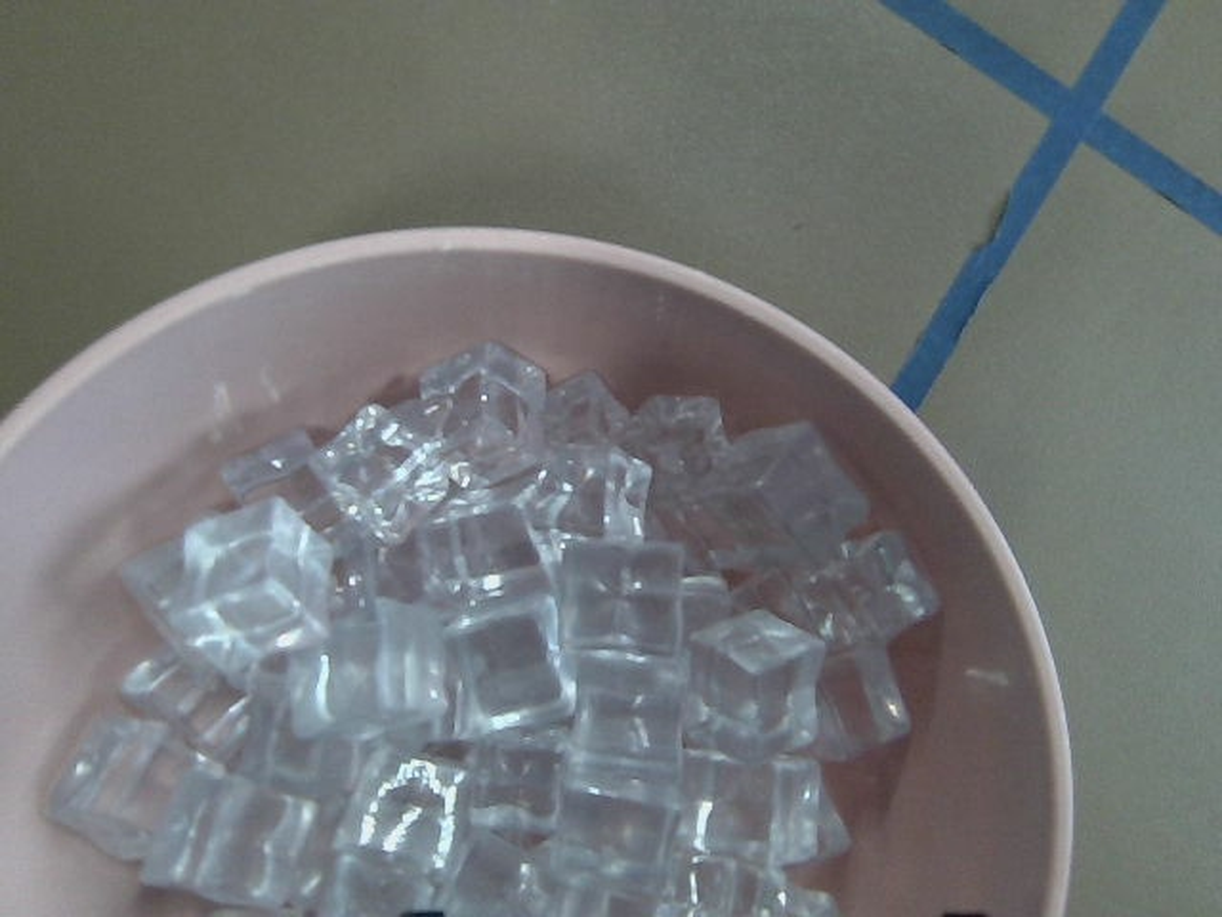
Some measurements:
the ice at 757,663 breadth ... 1.0 inches
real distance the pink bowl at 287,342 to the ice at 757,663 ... 4.3 inches
